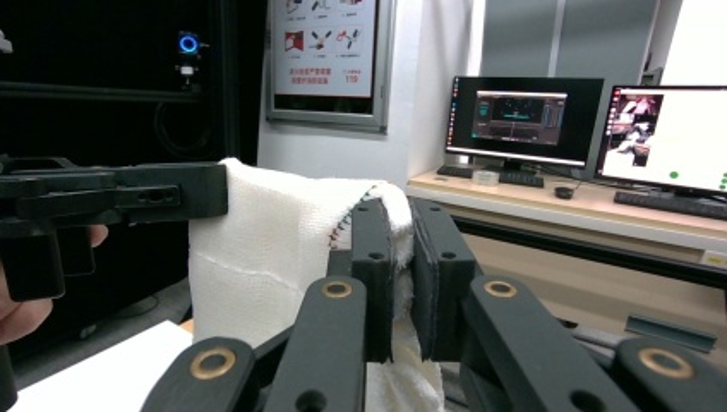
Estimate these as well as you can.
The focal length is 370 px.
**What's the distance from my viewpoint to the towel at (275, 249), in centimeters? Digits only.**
16.1

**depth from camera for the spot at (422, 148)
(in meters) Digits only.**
1.574

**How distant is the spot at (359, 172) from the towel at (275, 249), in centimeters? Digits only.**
144.5

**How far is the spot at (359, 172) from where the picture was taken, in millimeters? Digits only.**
1597

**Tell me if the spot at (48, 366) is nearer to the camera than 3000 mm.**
Yes.

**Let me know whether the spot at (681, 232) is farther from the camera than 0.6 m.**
Yes.

